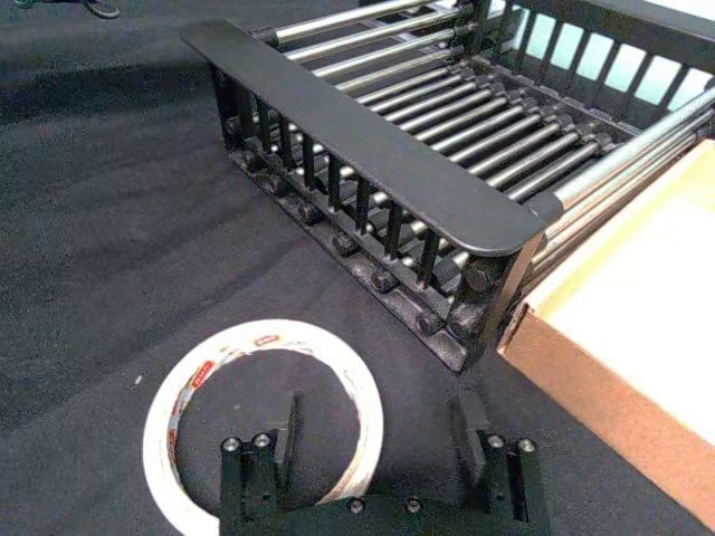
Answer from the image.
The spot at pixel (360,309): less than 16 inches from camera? Yes.
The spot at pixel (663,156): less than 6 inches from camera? No.
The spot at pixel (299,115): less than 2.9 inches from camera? No.
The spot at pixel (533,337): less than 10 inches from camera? Yes.
